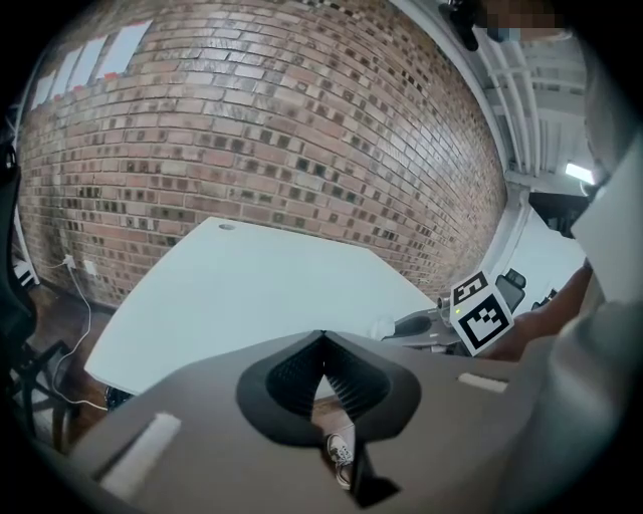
Is point column 233, row 138 nearer the camera than point column 453, row 204 is?
=> Yes
How far off is the brick wall at column 281, row 120 from whoever took this picture?
=> 45.2 cm, roughly.
Is point column 195, row 282 more distant from the camera than 10 cm?
=> Yes
Could you figure out which of point column 408, row 200 and the table at column 251, row 292 is farther away?
=> Point column 408, row 200 is the farther one.
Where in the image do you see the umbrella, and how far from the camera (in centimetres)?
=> I'd need a view that shows the umbrella, and this one doesn't.
